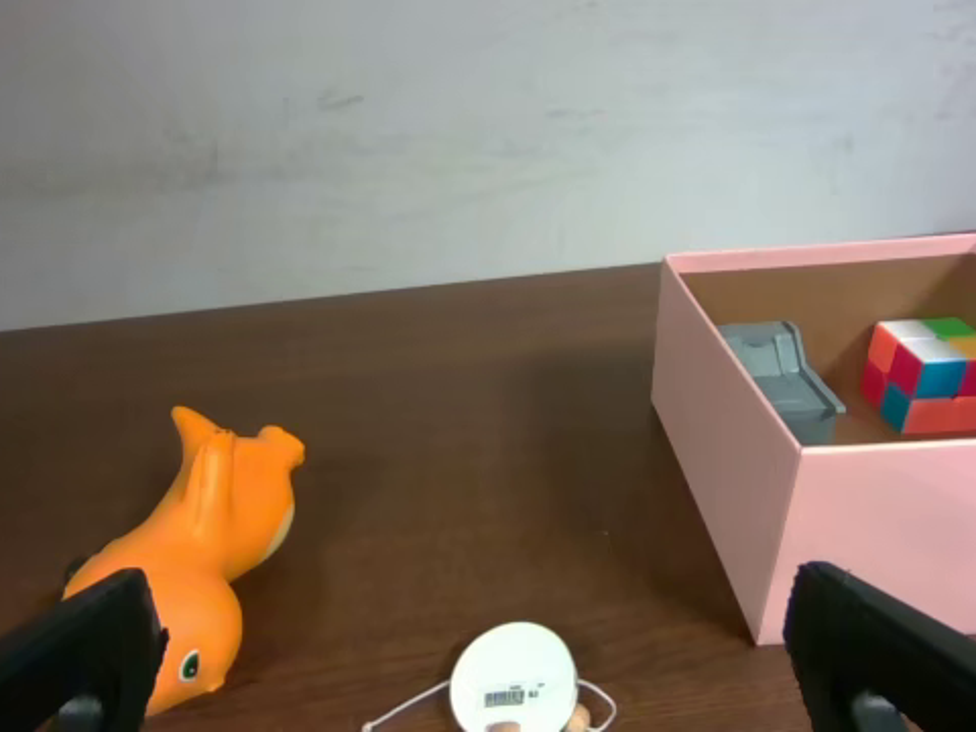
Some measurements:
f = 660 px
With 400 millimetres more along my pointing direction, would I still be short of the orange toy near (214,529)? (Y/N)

N

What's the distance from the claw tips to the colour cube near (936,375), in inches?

14.6

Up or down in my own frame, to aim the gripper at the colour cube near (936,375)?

down

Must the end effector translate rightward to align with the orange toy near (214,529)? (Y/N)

N

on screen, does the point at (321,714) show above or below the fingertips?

below

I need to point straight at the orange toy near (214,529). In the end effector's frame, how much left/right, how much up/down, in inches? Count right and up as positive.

(-4.4, -4.3)

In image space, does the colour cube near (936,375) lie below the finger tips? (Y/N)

N

